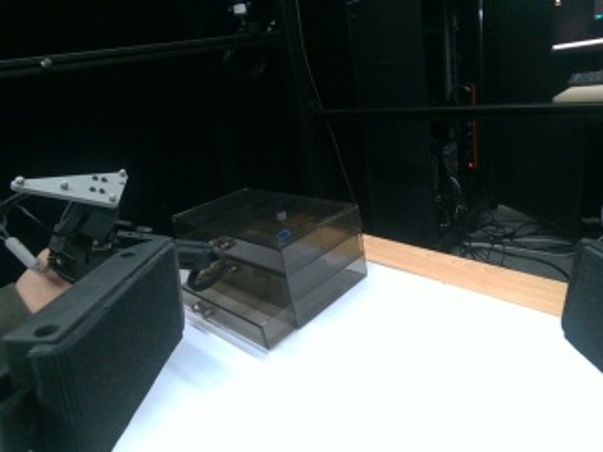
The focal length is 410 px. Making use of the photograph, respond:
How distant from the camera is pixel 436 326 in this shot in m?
0.42

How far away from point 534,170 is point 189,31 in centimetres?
156.4

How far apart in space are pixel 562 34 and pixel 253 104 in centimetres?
103.1

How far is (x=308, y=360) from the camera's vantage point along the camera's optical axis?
406 millimetres

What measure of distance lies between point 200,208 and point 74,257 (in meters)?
0.23

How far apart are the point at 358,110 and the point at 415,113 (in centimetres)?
17.9

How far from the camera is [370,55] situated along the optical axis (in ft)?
4.65

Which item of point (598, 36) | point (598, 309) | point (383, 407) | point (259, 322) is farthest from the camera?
point (598, 36)

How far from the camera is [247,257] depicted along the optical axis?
470 millimetres

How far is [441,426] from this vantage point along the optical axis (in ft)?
1.01

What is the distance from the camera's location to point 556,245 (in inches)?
70.79

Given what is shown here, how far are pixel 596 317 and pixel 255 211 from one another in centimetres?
52.9

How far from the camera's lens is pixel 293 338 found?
441 millimetres

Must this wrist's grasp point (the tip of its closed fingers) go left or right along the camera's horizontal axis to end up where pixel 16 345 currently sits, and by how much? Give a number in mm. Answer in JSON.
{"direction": "left", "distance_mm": 55}

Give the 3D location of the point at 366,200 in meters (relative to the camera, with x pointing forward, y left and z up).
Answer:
(1.585, -0.255, 0.099)

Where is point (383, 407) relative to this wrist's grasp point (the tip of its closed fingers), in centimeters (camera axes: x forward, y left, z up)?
(22.3, -5.3, -14.2)

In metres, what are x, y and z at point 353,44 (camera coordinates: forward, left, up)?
(1.378, -0.177, 0.617)

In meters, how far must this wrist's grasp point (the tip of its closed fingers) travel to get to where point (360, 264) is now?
0.41

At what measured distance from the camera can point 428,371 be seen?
36.3cm

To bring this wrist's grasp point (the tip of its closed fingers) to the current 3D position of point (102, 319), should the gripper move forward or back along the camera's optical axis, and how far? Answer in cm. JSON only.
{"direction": "back", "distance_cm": 4.4}

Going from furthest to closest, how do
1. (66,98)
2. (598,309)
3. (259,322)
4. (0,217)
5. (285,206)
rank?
(66,98), (285,206), (259,322), (0,217), (598,309)

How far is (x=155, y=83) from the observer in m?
1.05

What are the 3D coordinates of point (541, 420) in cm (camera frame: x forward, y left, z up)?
(29.7, -18.2, -14.8)

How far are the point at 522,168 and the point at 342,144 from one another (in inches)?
39.18

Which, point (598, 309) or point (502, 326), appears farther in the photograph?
point (502, 326)

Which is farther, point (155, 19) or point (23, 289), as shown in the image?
point (155, 19)
